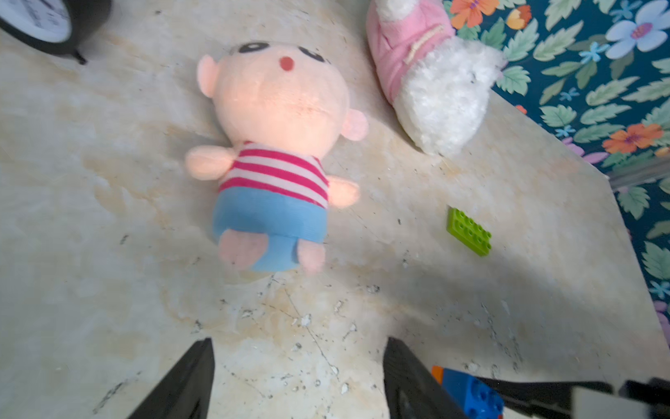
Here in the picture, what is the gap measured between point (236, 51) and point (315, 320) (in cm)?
20.9

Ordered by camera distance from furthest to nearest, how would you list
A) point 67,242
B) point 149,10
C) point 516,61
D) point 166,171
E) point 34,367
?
1. point 516,61
2. point 149,10
3. point 166,171
4. point 67,242
5. point 34,367

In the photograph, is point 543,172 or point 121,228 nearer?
point 121,228

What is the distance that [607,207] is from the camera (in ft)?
2.25

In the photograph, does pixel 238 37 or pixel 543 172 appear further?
pixel 543 172

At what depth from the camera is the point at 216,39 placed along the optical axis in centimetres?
26.8

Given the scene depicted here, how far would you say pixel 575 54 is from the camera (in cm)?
53.7

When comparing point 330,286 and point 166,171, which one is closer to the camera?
point 166,171

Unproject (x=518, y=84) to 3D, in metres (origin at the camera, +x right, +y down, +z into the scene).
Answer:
(0.365, -0.237, 0.593)

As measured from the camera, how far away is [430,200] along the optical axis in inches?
14.35

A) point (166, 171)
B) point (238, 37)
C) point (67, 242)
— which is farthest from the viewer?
point (238, 37)

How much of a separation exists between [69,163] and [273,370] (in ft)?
0.67

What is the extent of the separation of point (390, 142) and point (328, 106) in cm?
18.1

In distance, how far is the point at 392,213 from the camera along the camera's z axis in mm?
323

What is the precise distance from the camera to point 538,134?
635 millimetres

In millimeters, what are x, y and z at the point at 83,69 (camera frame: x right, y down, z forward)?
(-201, -105, 192)

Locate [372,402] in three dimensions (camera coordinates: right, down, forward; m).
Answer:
(0.029, 0.150, 0.240)

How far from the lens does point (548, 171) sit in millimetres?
587

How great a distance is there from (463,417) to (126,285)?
0.20m

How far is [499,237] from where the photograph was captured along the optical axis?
0.42 meters

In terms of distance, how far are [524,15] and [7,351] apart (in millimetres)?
713

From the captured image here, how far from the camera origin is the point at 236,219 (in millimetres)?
168

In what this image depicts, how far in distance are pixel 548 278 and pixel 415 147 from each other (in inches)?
10.83
